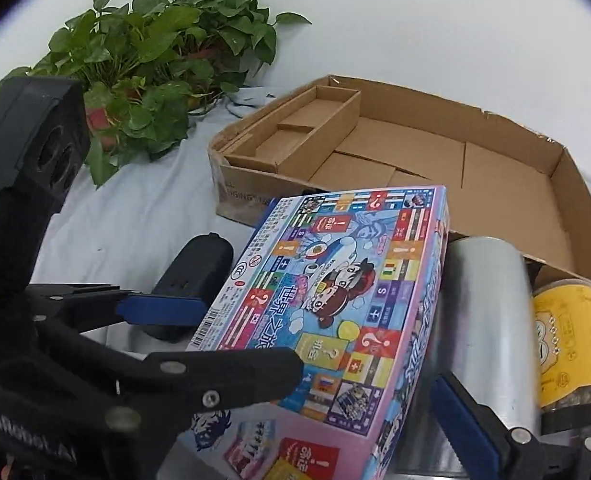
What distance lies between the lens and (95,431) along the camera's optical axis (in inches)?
1.47

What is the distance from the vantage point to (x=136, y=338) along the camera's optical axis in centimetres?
20.9

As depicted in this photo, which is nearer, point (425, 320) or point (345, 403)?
point (345, 403)

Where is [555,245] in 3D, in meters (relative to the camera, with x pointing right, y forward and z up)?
(0.303, 0.245, 0.008)

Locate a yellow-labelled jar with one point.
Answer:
(571, 337)

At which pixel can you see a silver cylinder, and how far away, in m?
[485,314], 0.126 m

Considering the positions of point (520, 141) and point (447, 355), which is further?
point (520, 141)

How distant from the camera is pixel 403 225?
0.150 metres

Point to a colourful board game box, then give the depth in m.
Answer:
(332, 318), 0.125 m

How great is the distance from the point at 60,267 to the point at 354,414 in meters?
0.371

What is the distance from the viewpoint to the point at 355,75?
1.854 ft

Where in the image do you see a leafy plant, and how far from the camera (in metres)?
(154,60), 0.372 metres

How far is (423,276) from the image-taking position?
0.123 metres

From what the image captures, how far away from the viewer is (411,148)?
1.295ft

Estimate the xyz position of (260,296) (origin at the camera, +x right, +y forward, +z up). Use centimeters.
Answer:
(-1.9, 15.3, -3.0)

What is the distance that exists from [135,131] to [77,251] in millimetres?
192

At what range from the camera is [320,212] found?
0.614ft

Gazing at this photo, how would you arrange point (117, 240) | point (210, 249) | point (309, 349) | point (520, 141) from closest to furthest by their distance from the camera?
point (309, 349), point (210, 249), point (117, 240), point (520, 141)

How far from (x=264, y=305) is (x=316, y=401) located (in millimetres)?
60

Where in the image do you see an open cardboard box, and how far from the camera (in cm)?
[523, 184], 33.0 cm

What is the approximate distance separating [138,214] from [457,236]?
34.4 centimetres

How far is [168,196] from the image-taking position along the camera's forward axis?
1.153 feet
